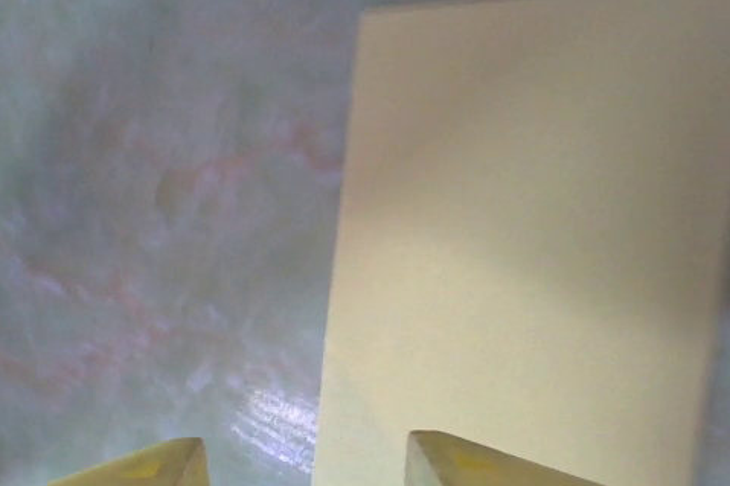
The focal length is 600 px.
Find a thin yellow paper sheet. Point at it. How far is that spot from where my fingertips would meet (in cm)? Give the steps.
Where the fingertips would meet: pixel (306, 463), depth ≈ 9.3 cm
Thin yellow paper sheet: pixel (546, 157), depth ≈ 15.4 cm
Ahead = object depth - fingertip depth = 15.4 - 9.3 = 6.1 cm
Right of the fingertips ≈ 6.4 cm
Down from the fingertips ≈ -5.6 cm
Total distance = √(ahead² + right² + down²) = √(6.1² + 6.4² + (-5.6)²) = 10.5 cm
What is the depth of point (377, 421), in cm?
17.9
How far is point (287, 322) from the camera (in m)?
0.193
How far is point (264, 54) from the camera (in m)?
0.194
